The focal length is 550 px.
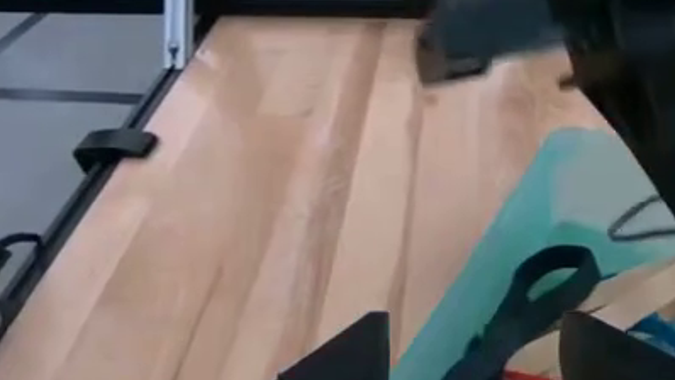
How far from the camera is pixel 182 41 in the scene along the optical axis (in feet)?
1.846

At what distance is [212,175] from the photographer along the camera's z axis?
17.01 inches

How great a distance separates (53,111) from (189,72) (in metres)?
1.810

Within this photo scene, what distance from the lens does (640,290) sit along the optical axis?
10.49 inches

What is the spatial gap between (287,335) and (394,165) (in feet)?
0.525

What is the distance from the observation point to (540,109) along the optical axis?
1.481 ft

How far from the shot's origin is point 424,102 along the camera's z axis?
477mm

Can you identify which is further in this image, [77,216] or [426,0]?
[426,0]

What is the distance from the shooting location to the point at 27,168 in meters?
1.892

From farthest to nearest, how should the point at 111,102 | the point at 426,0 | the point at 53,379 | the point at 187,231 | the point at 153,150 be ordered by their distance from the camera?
1. the point at 111,102
2. the point at 426,0
3. the point at 153,150
4. the point at 187,231
5. the point at 53,379

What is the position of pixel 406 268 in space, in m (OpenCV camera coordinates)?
(0.044, 0.050, 0.343)

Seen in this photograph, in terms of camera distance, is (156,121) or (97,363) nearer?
(97,363)

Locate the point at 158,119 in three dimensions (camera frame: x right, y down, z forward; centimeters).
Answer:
(-14.7, -5.8, 49.5)

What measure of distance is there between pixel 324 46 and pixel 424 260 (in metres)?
0.294

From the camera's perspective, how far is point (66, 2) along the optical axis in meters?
0.667

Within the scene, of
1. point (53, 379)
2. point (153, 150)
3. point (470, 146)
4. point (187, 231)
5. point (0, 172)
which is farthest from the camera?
point (0, 172)

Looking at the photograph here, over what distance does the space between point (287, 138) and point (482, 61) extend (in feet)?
1.000

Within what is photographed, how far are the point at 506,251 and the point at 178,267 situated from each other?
21.0cm

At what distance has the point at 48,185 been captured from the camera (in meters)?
1.814

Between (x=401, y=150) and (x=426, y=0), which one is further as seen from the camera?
(x=426, y=0)

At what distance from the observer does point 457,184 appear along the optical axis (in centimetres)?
39.5

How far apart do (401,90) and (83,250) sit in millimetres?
278

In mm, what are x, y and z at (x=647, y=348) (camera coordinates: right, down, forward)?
(49, 25, 79)
